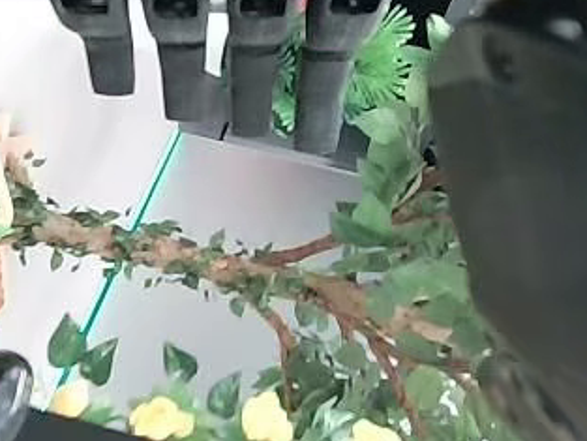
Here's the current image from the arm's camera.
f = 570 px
> Say the depth of point <529, 25>.
A. 0.149 m
B. 0.036 m
C. 0.073 m
D. 0.017 m
C
> Point <550, 55>: more than 0.1 m from the lens or not?
A. Yes
B. No
B
> So how far is point <327, 81> from point <272, 12>?
A. 0.025 m
B. 0.015 m
C. 0.042 m
C
> For point <272, 12> and point <327, 81>, whose distance to the camera is larger?
A. point <327, 81>
B. point <272, 12>
A
> How much distance separates the camera from point <499, 327>?
A. 0.103 m
B. 0.065 m
A
> So which is further, point <527, 391> or point <120, 64>?
A. point <120, 64>
B. point <527, 391>
A
